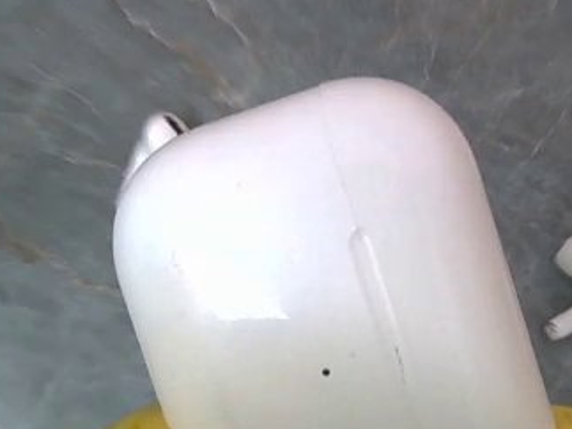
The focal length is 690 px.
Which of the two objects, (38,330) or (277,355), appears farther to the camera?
(38,330)

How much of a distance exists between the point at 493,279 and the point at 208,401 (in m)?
0.034

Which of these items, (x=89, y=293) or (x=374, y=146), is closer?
(x=374, y=146)

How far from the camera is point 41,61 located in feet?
0.794

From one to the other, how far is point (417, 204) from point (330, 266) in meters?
0.011

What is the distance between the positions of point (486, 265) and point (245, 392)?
0.029 metres

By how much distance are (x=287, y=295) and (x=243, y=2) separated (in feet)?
0.601

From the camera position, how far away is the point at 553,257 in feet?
0.679

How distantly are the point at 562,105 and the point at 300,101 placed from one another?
0.535 feet

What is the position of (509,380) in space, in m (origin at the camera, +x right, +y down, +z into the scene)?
(0.024, 0.018, 0.073)

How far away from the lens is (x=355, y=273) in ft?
0.238

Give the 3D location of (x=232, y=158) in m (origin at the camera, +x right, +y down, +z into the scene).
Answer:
(-0.006, -0.006, 0.079)

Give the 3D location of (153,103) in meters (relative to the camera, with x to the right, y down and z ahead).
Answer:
(-0.043, -0.036, 0.234)

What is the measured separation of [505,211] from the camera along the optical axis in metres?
0.212

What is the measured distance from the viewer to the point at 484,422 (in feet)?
0.234

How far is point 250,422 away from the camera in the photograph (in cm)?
7.6

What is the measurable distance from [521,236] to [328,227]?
0.152 metres

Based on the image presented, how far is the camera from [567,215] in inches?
8.23

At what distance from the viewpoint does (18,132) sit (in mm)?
237

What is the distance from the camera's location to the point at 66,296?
0.224 meters

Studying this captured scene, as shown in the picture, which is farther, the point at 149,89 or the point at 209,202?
the point at 149,89
